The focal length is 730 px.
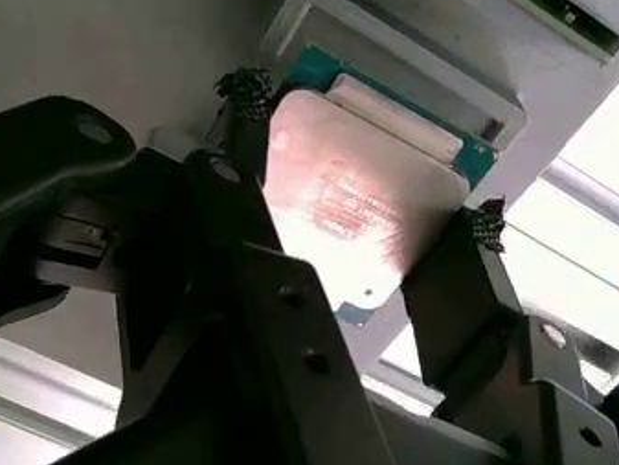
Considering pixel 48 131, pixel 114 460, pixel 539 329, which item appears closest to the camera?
pixel 114 460

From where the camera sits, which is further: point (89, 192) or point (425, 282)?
point (425, 282)

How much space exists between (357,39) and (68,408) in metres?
0.156

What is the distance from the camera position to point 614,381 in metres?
0.223

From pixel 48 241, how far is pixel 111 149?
16 mm

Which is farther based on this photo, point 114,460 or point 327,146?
point 327,146

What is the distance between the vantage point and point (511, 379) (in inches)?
4.32

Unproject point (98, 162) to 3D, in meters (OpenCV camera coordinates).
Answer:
(-0.029, -0.010, 0.099)

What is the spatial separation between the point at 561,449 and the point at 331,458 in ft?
0.114

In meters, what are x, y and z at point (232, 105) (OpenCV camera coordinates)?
(-0.014, -0.023, 0.132)

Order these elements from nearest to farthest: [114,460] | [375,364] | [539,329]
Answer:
[114,460] < [539,329] < [375,364]

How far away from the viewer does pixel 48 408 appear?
9.23 inches

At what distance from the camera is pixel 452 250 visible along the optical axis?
146mm

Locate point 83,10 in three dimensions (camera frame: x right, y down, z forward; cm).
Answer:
(-5.0, -4.9, 15.9)

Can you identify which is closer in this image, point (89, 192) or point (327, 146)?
point (89, 192)

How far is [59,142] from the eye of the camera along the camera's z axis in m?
0.099

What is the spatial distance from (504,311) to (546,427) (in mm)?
35

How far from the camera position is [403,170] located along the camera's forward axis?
14.2cm

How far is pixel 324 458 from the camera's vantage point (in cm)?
6.8

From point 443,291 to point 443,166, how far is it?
0.080ft

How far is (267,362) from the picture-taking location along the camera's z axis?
0.250 ft

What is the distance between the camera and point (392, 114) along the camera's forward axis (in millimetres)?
138
